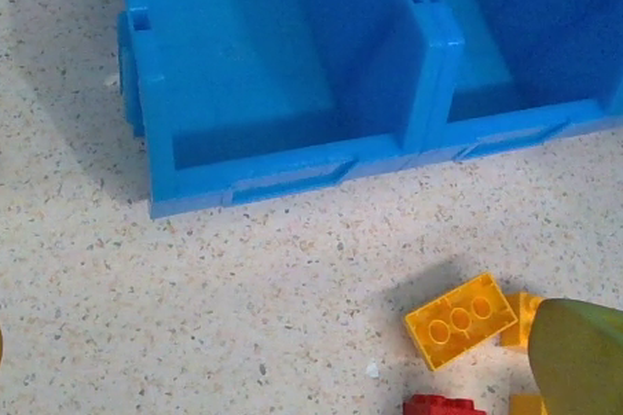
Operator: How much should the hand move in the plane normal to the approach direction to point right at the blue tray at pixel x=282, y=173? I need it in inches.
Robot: right by 0.4 and down by 2.9
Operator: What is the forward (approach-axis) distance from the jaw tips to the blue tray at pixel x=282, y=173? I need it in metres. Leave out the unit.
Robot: 0.172
